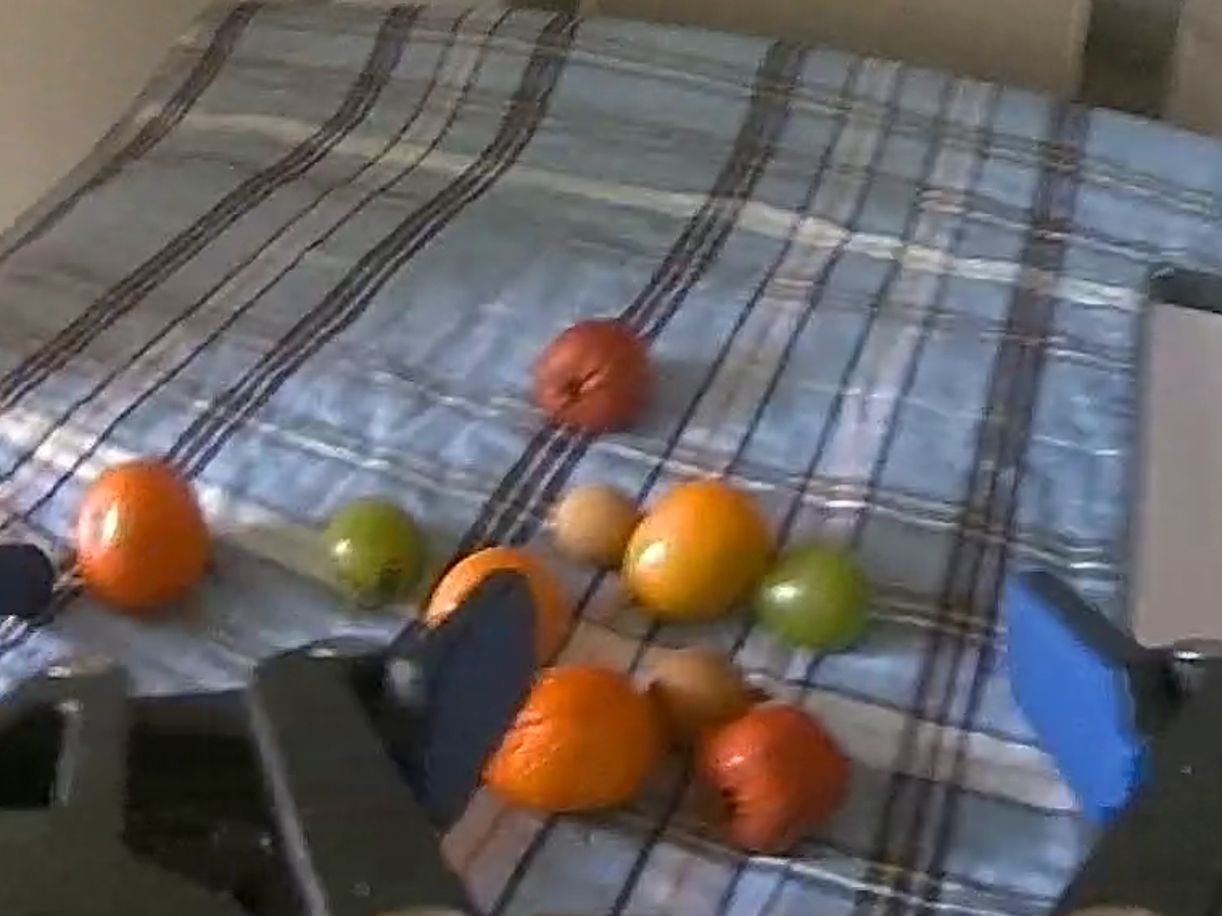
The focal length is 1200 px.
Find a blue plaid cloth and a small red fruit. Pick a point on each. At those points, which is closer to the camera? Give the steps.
Blue plaid cloth: pixel (306, 282), depth ≈ 41.8 cm
Small red fruit: pixel (591, 377), depth ≈ 34.4 cm
Depths: 34.4 < 41.8
Closer: small red fruit
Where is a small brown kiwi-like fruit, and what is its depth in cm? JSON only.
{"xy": [699, 689], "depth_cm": 25.1}
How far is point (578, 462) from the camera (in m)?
0.344
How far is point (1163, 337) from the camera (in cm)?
36.8
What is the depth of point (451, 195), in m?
0.477
